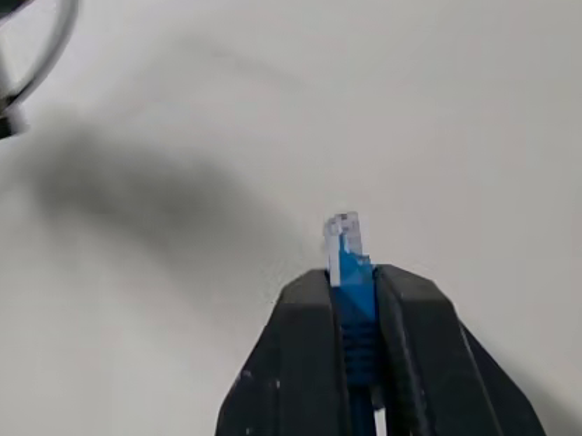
Looking through the camera, the spot at column 437, row 309 is about 2.9 inches away.
By my estimate, the spot at column 255, row 368 is 2.7 inches from the camera.
A straight line from the spot at column 125, row 256 to the spot at column 263, row 241 would be 3.0 inches long.
